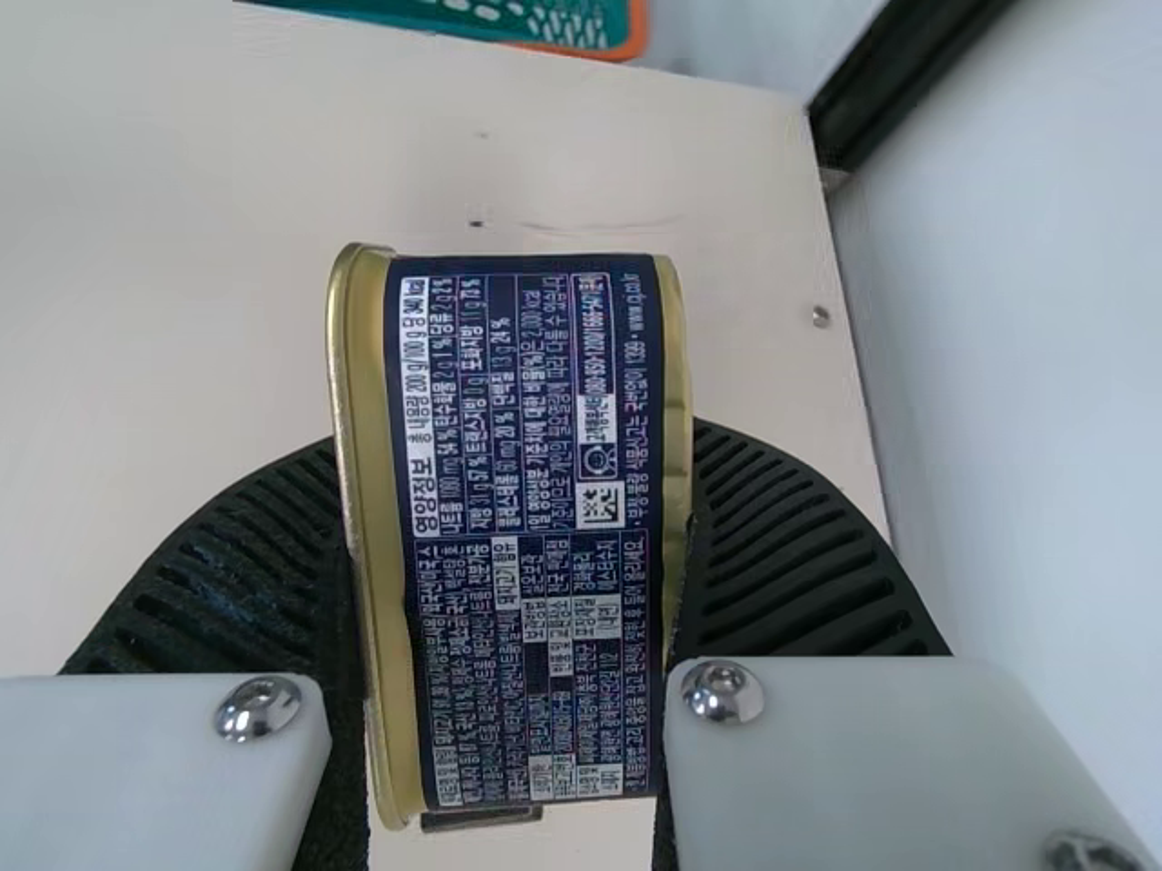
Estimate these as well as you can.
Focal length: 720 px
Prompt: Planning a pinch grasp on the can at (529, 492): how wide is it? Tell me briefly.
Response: The real-world width of the can at (529, 492) is close to 44 millimeters.

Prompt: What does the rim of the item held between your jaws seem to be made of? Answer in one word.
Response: Metal

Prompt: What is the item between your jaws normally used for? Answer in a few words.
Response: Storing preserved food

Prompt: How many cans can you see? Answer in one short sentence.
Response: There is one can.

